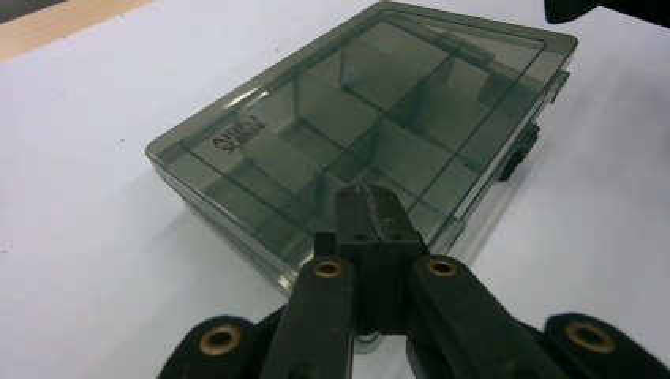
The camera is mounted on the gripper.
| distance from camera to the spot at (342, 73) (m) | 0.239 |
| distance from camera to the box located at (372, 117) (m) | 0.190 |
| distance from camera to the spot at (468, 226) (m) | 0.200 |
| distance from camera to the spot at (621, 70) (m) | 0.298 |
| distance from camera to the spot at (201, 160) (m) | 0.164 |
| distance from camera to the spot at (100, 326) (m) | 0.158 |
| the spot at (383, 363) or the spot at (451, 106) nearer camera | spot at (383, 363) |
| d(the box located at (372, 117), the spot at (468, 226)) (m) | 0.085 |
